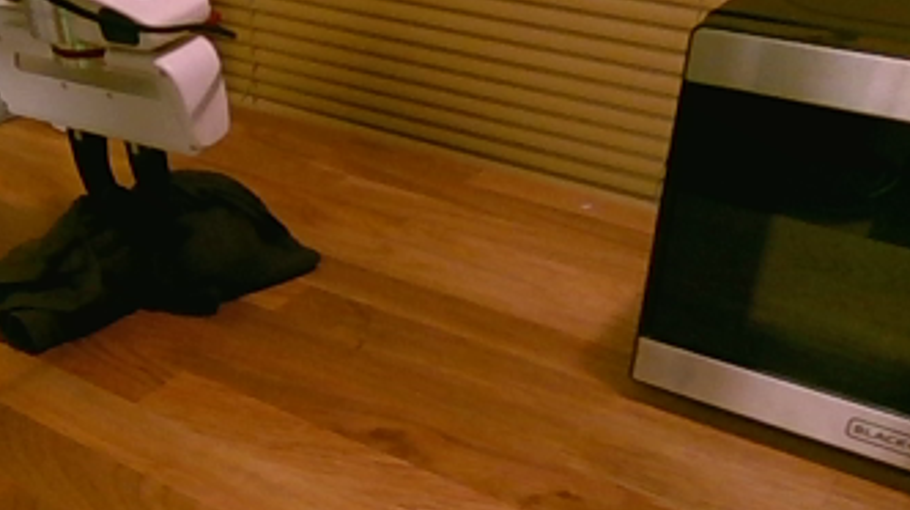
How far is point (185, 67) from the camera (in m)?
0.70
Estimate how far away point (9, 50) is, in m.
0.79
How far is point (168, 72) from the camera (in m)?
0.69
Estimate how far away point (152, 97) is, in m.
0.72
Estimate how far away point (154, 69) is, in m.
0.70
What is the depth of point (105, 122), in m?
0.76
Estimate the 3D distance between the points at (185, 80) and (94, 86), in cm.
9.0
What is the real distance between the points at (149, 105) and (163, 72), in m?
0.04
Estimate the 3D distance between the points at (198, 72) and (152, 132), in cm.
6.1
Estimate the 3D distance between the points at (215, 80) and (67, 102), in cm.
12.8
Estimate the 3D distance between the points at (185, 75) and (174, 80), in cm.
0.8
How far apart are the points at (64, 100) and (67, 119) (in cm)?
1.5
